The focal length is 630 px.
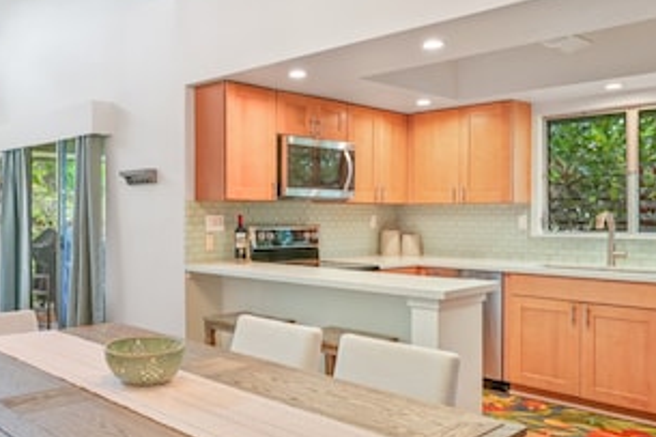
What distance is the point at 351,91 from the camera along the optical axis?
4.46 m

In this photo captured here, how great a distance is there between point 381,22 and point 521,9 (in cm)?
59

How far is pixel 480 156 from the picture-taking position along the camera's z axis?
201 inches

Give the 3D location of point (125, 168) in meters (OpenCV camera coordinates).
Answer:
(-1.49, -0.36, 4.39)

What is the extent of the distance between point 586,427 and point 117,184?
11.2 ft

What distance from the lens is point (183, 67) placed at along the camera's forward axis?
3.98 metres

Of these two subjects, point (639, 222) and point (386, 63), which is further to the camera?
point (639, 222)

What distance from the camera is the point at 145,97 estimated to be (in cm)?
426

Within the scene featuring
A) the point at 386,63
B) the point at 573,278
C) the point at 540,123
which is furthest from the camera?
the point at 540,123

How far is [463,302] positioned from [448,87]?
7.23 ft

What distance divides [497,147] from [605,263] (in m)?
1.10

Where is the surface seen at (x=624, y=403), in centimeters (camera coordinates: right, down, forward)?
(172, 111, 410)

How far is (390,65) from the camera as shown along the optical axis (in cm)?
367

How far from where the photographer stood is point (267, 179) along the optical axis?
4.09 metres

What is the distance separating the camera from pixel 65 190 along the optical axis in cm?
476

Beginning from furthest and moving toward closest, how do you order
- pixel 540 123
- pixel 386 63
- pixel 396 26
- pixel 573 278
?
1. pixel 540 123
2. pixel 573 278
3. pixel 386 63
4. pixel 396 26

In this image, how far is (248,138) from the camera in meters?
3.95

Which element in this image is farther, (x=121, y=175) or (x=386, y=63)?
(x=121, y=175)

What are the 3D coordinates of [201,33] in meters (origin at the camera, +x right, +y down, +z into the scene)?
(-0.82, -1.17, 3.88)

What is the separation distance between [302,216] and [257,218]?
497 millimetres

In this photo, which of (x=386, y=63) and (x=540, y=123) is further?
(x=540, y=123)

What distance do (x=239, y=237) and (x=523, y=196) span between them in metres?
2.23

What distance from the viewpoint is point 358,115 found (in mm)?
4919
